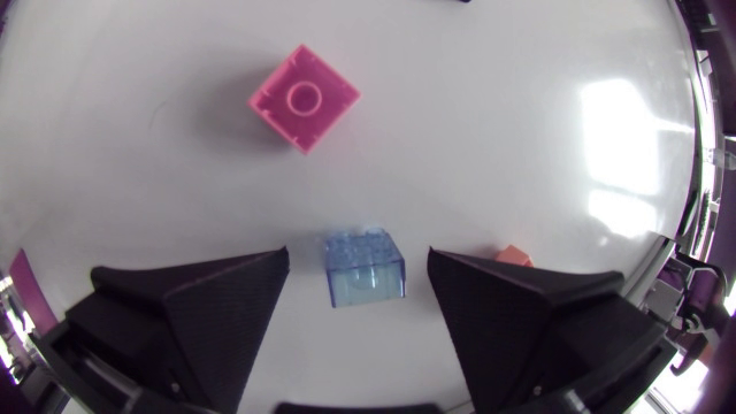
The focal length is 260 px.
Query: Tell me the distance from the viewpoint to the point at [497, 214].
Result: 135 millimeters
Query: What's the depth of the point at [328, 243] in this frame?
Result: 122 millimeters
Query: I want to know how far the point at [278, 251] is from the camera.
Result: 109 millimeters
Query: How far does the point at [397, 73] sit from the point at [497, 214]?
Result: 96 millimeters
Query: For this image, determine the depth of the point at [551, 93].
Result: 125 millimeters
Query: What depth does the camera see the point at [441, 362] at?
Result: 155 millimeters
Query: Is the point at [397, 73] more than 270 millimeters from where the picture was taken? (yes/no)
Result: no
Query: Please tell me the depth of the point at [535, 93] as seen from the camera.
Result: 124 millimeters
